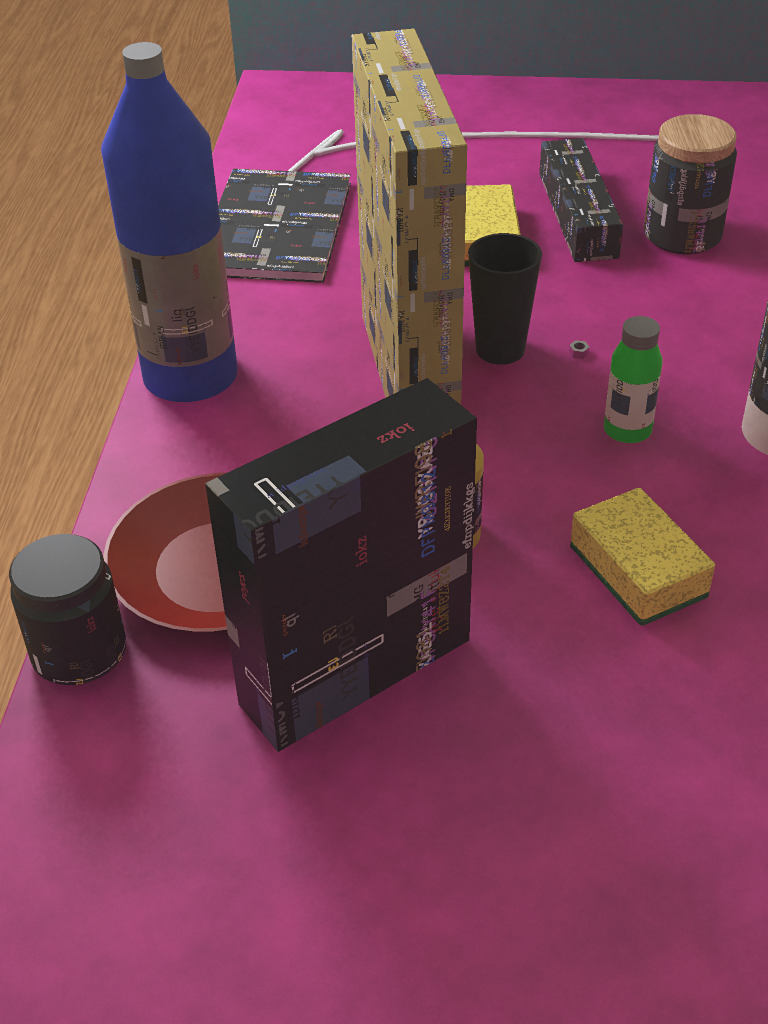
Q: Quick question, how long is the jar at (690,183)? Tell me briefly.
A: Somewhere around 0.14 m.
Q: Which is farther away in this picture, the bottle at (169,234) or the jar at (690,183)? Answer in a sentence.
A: The more distant is the jar.
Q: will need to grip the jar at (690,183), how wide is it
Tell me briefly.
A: Just about 0.08 m.
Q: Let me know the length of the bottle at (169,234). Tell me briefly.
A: Around 0.31 m, longest side.
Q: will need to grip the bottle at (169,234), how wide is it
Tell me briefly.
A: Around 0.08 m, I'd say.
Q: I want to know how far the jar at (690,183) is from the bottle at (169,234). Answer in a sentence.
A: My estimate is 0.53 m.
